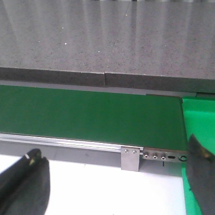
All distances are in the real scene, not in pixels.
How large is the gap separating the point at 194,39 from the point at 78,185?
0.529m

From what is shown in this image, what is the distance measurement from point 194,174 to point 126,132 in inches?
12.20

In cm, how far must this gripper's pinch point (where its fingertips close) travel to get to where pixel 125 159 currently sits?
30.0

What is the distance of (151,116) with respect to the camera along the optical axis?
17.35 inches

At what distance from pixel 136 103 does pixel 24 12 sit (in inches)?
27.41

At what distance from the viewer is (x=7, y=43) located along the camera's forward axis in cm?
67.1

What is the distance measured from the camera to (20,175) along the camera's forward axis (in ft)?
0.287

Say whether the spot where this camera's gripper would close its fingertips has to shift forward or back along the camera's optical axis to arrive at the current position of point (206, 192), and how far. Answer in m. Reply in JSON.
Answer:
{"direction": "back", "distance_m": 0.023}

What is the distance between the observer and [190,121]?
20.69 inches

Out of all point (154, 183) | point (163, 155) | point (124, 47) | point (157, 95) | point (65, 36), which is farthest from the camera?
point (65, 36)

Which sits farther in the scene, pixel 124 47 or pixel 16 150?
pixel 124 47

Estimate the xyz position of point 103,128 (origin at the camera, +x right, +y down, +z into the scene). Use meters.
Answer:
(-0.007, 0.041, 0.421)

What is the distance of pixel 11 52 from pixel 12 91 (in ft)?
0.543

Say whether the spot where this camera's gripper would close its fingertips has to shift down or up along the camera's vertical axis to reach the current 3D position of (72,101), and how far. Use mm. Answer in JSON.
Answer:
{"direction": "up", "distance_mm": 41}

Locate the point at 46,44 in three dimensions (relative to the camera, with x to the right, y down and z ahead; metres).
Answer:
(-0.182, -0.190, 0.663)

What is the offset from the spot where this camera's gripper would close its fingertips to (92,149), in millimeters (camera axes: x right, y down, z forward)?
(-33, 48, 291)

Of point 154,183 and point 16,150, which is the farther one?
point 16,150

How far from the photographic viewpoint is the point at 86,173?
0.431 m

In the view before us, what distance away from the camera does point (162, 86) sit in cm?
52.7

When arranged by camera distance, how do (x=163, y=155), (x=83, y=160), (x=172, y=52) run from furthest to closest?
(x=172, y=52)
(x=83, y=160)
(x=163, y=155)

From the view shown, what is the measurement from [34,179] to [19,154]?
16.12 inches

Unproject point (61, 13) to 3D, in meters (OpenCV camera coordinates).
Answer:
(-0.186, -0.377, 0.886)

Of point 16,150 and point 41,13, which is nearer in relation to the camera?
point 16,150

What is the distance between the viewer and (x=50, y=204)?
38.9 centimetres

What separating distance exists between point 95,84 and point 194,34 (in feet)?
1.235

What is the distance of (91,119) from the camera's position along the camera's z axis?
0.441 metres

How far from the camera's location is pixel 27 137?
0.417m
